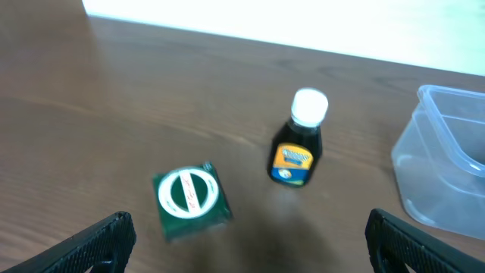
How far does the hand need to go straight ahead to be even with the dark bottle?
145 millimetres

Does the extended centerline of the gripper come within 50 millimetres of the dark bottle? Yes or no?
No

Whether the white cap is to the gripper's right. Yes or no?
Yes

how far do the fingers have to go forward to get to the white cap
141 millimetres

